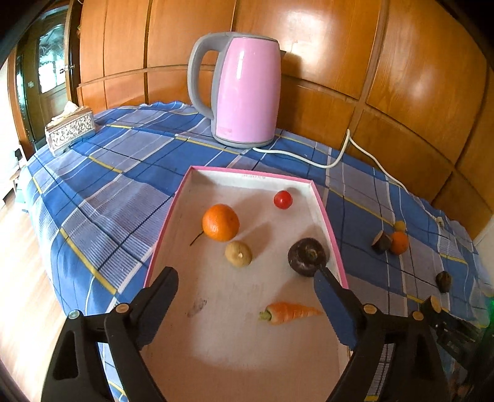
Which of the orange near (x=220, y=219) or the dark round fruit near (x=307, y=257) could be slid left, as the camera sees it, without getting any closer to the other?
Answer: The orange
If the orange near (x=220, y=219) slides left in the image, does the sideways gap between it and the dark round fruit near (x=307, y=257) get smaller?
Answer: No
